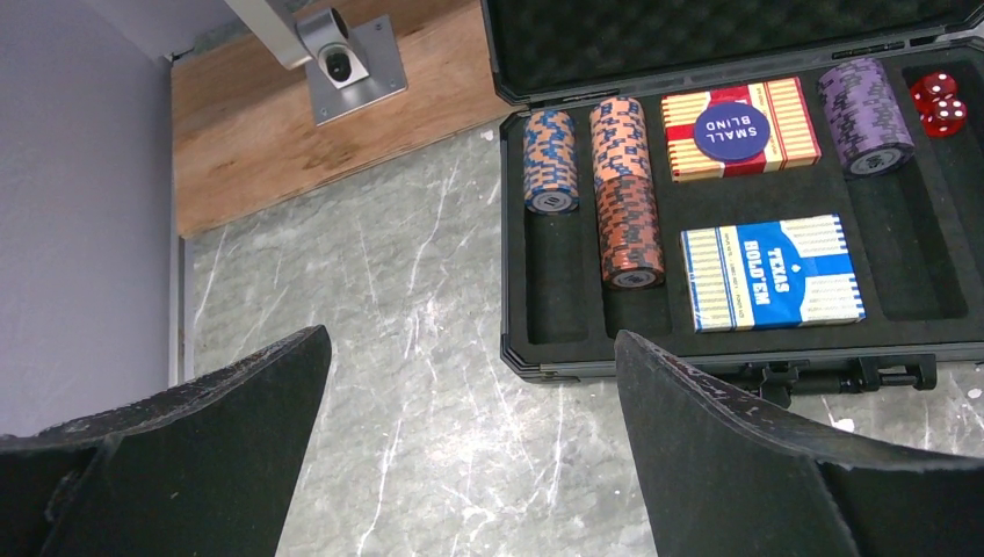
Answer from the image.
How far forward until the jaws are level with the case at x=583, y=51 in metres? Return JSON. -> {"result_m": 0.304}
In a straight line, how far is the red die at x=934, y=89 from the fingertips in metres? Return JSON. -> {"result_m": 0.376}
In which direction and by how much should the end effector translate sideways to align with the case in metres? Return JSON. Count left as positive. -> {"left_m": -0.075}
